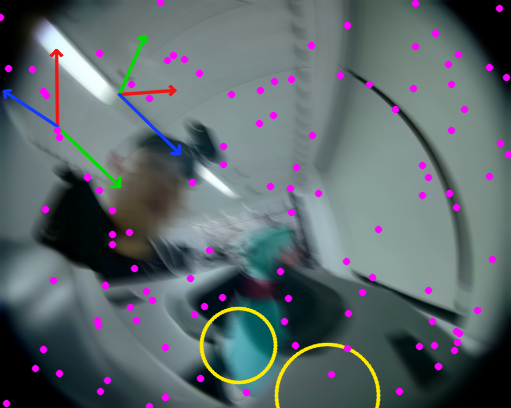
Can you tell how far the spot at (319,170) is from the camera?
2.22 m
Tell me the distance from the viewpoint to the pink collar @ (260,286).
0.10 m
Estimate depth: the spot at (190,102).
0.98 m
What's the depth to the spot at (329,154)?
1.69 m
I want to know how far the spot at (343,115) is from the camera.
1.01 m
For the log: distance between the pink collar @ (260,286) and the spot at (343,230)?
2.35 m
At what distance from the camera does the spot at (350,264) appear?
1.69 m
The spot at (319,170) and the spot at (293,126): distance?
1.06 m
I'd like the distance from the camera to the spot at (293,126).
1.59 m
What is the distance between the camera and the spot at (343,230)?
1.86 m
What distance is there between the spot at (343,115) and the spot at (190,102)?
1.70 m
